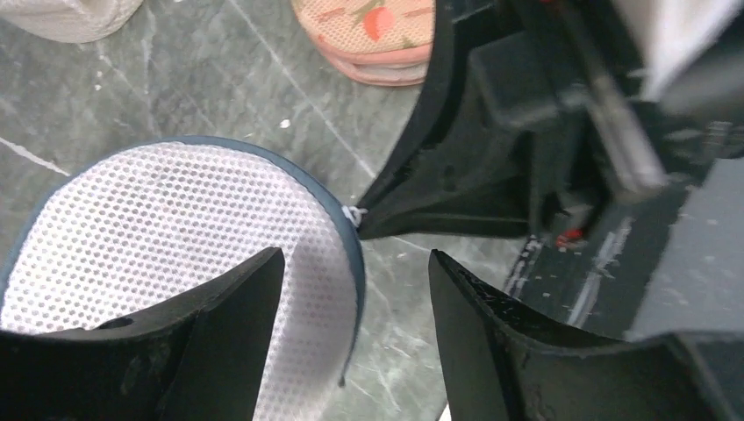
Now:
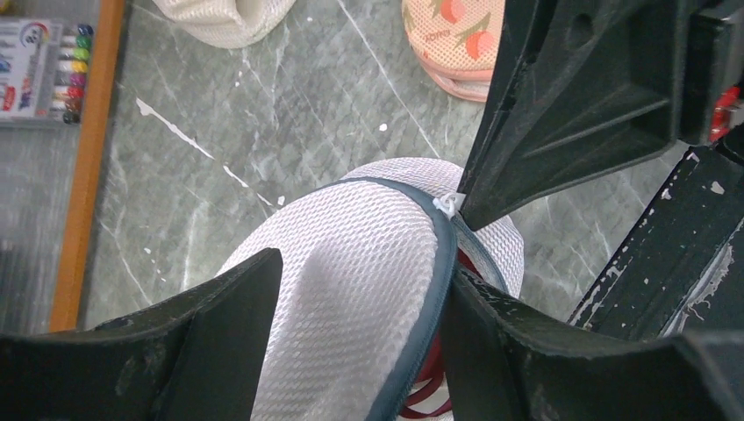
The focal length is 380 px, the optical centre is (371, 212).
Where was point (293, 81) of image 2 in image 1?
[170, 78]
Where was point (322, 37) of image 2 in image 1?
[197, 21]
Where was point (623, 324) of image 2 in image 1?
[547, 294]
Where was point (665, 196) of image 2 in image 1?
hidden
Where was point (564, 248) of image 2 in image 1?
hidden
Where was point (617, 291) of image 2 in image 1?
[539, 263]
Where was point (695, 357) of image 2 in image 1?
on the gripper
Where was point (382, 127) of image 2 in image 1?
[284, 124]
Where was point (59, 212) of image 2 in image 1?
out of view
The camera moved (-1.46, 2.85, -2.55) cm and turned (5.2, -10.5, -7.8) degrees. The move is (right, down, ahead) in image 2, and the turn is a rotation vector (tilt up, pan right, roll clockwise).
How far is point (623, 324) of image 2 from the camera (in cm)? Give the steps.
In image 1: (547, 294)
Lens distortion: small
With the camera's turn undone = (547, 294) rotated by (-5.2, 10.5, 7.8) degrees = (629, 374)
Shift in y = 374 - 324 = 50 px
Pixels from centre = 374 - 212 = 162 px
Depth = (focal length × move down - pixels from centre × move ahead) / shift = (380 × 2.85 - 162 × (-2.55)) / 50 = (1083 - (-413.1)) / 50 = 1496.1 / 50 = 29.9 cm
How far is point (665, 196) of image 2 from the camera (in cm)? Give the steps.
In image 1: hidden, so can't triangulate
Depth ≈ 31.8 cm
